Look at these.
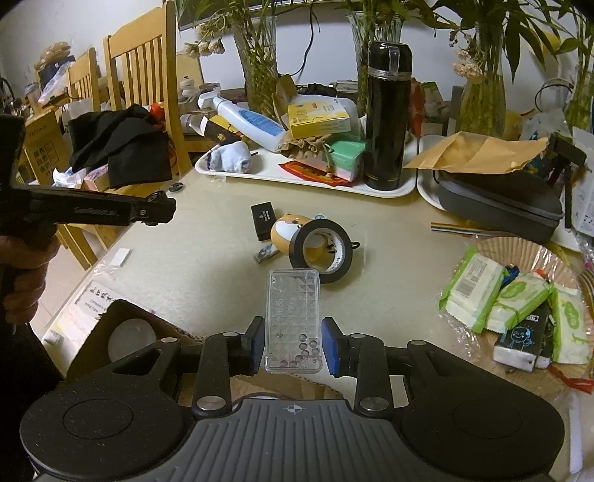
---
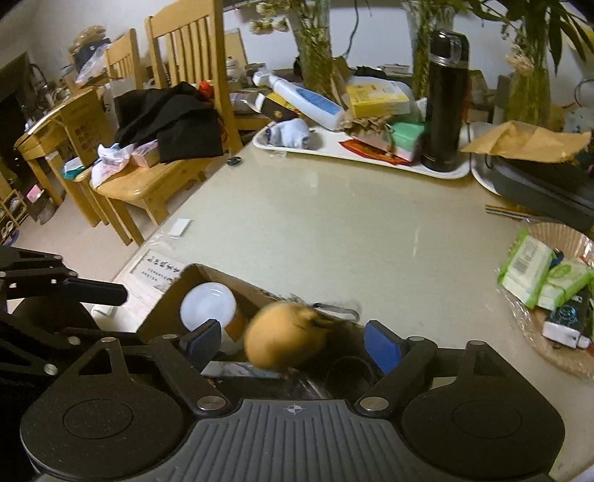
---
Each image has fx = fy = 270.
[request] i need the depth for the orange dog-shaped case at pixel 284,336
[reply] 18.5 centimetres
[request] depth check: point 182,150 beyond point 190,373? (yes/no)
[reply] yes
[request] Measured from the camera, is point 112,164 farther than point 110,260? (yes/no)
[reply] no
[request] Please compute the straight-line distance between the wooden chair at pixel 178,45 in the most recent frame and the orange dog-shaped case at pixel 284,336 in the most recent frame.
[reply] 101.4 centimetres
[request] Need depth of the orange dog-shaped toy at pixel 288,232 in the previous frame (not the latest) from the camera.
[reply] 32.0 centimetres
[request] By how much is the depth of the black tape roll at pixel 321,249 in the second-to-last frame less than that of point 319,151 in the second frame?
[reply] 14.0 centimetres
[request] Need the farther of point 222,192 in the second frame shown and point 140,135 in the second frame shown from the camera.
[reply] point 140,135 in the second frame shown
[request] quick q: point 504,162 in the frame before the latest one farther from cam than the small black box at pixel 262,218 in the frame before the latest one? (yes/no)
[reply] no
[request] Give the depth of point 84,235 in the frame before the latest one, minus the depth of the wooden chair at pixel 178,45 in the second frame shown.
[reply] 11.6 centimetres
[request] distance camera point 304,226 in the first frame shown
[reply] 30.2 centimetres
